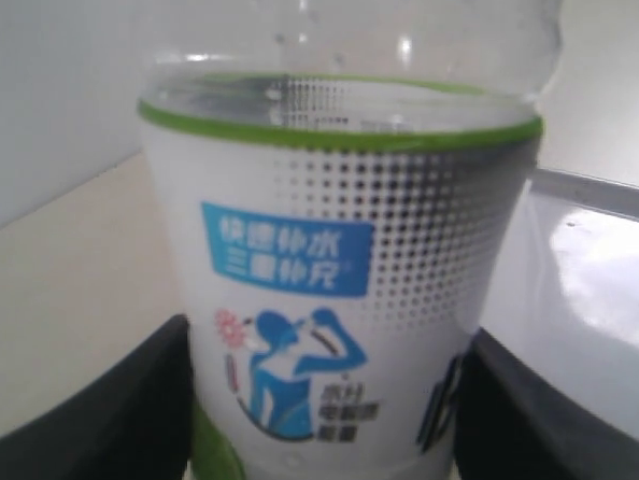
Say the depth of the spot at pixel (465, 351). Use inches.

4 in

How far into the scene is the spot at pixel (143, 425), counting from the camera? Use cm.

9 cm

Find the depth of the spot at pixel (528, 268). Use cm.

29 cm

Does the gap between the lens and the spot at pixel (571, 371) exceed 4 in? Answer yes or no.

yes

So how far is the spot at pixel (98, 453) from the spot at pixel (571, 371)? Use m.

0.21 m

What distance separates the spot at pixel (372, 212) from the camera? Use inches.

3 in

